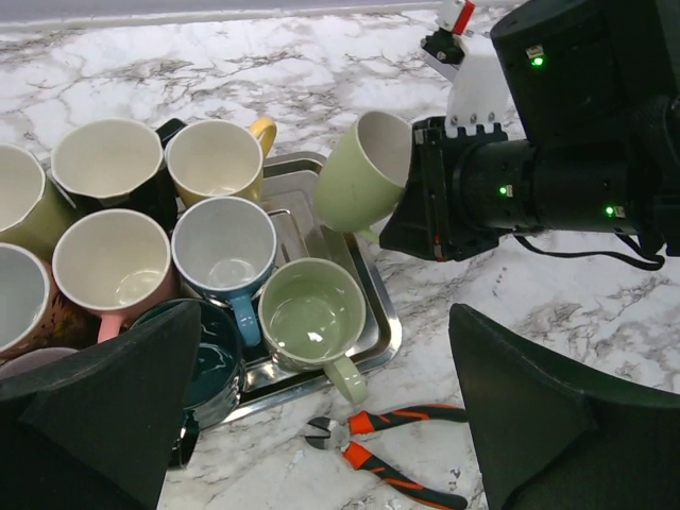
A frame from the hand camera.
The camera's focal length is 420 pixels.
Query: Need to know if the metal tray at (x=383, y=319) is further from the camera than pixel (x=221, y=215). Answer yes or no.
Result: Yes
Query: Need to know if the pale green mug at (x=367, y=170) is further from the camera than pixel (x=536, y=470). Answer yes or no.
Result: Yes
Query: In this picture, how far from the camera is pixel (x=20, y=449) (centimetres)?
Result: 6.6
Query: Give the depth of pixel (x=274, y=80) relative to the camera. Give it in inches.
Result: 21.2
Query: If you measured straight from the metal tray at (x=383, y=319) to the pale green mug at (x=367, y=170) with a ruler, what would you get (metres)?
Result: 0.171
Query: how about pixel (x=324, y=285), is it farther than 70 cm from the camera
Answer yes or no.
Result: No
